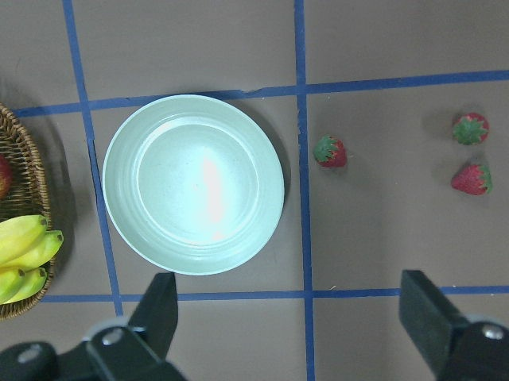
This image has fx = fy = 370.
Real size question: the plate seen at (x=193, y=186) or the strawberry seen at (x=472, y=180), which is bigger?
The plate.
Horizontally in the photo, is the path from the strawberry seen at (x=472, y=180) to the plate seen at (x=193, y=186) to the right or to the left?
Left.
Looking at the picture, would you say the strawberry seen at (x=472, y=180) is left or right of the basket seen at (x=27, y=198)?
Right.
